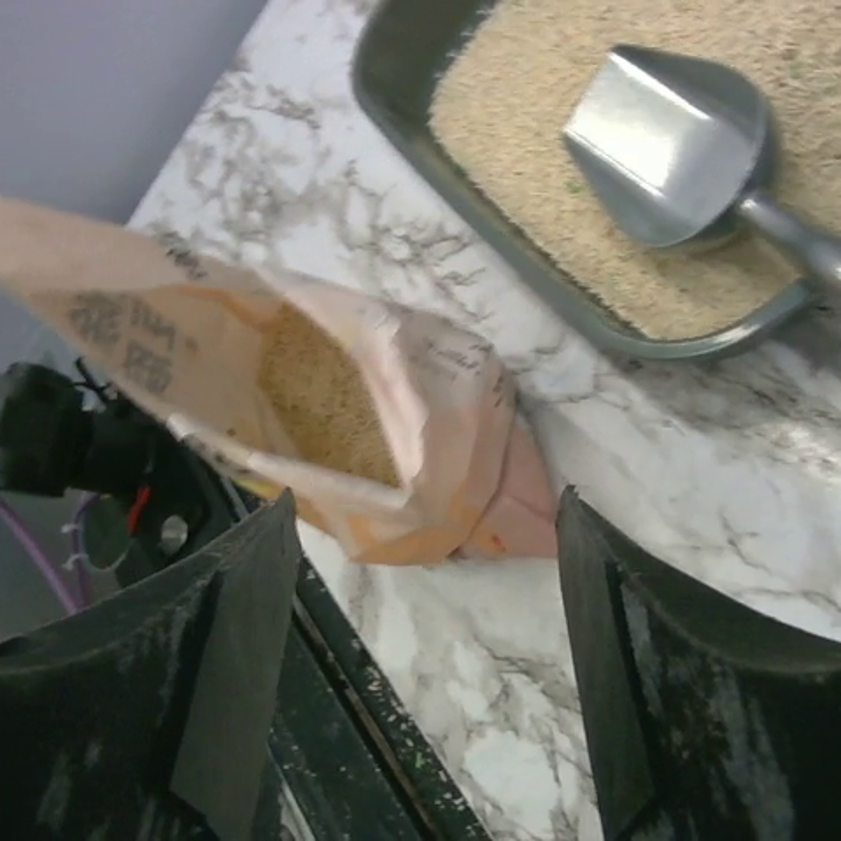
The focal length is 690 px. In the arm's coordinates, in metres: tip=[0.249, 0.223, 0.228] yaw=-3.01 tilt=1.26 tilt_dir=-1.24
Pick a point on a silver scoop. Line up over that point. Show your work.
Silver scoop: at (670, 135)
Where the gripper would land: (686, 588)
Error right in the image ≈ 0.030 m, ignoring height (the point only appears left of the landing spot because of the viewpoint)
Error up in the image ≈ 0.211 m
Image right, in the arm's axes = (cos(yaw), sin(yaw)) = (cos(-3.01), sin(-3.01)) = (-0.991, -0.131)
Image up, in the arm's axes = (-sin(yaw), cos(yaw)) = (0.131, -0.991)
Move = error right × image right + error up × image up = 0.030 × (-0.991, -0.131) + 0.211 × (0.131, -0.991) = (-0.002, -0.213) m
New position = tip + move = (0.249, 0.223) + (-0.002, -0.213) = (0.247, 0.010) m
Distance to move = √((-0.002)² + (-0.213)²) = 0.213 m
Already lined up (within 0.02 m)? 0.213 ≥ 0.02, so no
